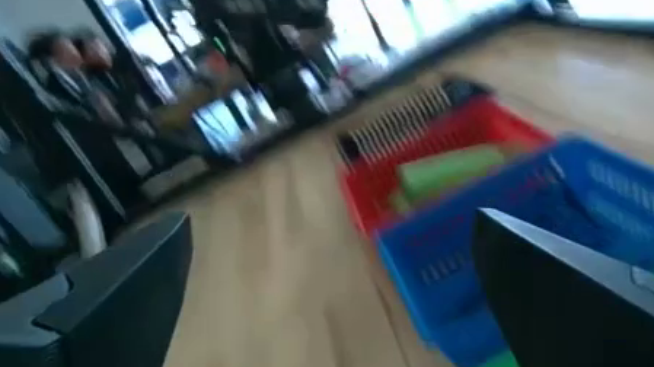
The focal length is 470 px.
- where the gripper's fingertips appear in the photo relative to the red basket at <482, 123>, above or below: below
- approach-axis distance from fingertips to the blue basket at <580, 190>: 192 millimeters
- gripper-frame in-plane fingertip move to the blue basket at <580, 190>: right by 177 millimeters, down by 74 millimeters
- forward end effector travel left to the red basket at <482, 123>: 317 millimeters
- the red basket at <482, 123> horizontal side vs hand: right
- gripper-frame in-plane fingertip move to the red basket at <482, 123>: right by 155 millimeters, down by 64 millimeters
